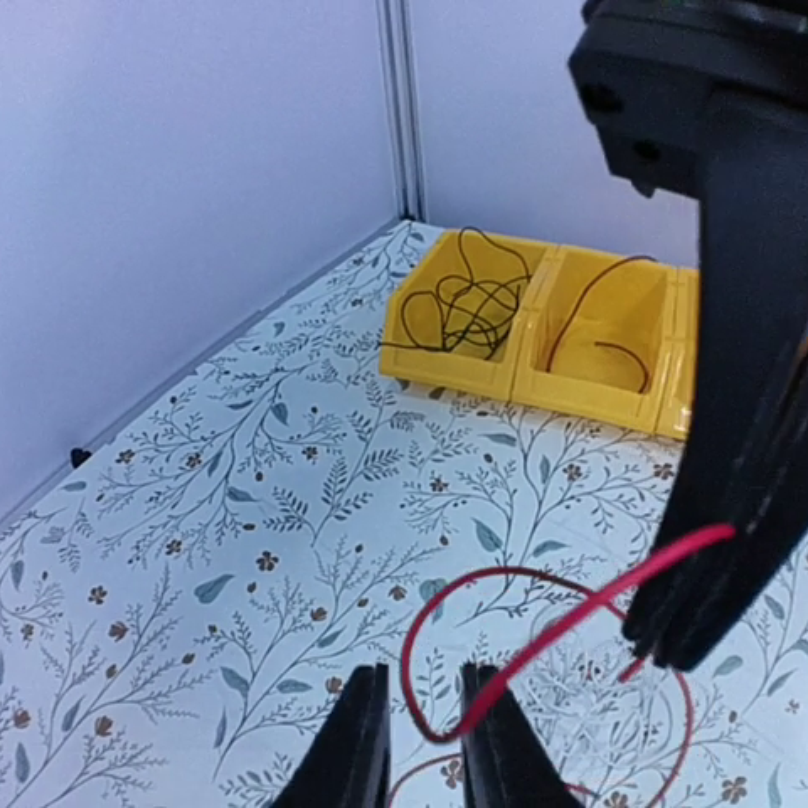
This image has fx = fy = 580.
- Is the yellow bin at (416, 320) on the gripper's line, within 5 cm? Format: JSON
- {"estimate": false}
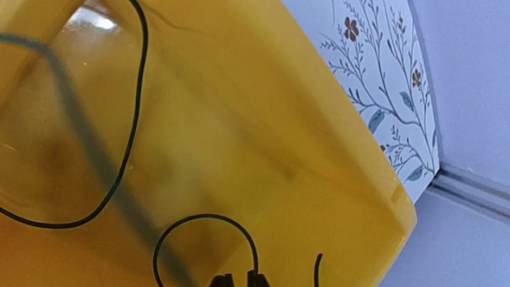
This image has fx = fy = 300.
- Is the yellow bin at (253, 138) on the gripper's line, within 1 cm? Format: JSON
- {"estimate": false}
